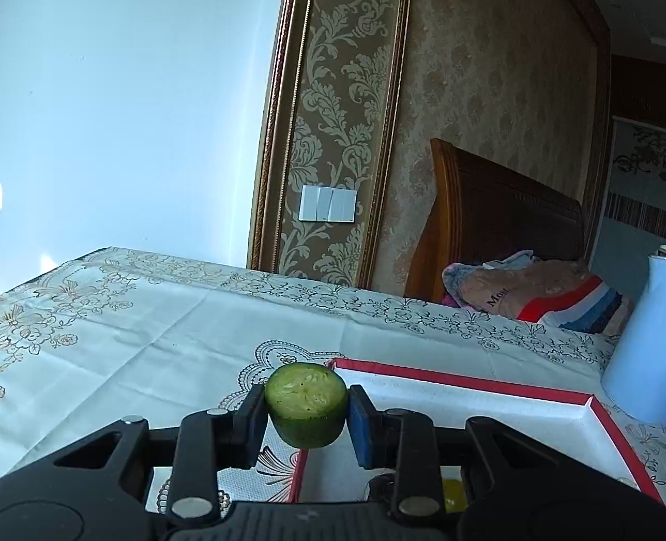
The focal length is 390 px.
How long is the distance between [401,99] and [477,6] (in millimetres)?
665

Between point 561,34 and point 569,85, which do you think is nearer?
point 561,34

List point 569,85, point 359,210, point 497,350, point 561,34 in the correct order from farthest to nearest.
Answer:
point 569,85
point 561,34
point 359,210
point 497,350

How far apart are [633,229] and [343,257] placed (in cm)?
324.7

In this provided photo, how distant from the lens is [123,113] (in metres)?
0.695

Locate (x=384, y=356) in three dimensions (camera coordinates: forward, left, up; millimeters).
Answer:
(461, -63, -104)

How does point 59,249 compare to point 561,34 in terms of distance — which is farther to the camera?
point 561,34

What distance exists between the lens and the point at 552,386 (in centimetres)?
44.3

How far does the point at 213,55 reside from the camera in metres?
0.754

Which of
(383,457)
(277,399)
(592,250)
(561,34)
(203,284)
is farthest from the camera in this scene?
(592,250)

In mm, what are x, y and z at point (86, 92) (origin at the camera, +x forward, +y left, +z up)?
(633, 507, 389)

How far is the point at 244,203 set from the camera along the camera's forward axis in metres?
0.884

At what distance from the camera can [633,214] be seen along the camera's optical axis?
108.74 inches

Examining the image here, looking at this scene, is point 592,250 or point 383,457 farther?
point 592,250

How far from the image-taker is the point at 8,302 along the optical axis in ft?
1.301

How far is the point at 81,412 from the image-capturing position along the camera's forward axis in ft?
0.855

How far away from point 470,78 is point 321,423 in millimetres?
1521

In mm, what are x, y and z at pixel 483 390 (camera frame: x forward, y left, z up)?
(367, -158, -121)

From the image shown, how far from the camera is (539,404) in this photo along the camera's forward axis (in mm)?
364

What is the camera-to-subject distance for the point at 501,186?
4.876 feet

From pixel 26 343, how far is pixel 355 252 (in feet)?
2.964

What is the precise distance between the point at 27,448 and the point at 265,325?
327 mm

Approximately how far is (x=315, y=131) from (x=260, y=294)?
50.8 cm
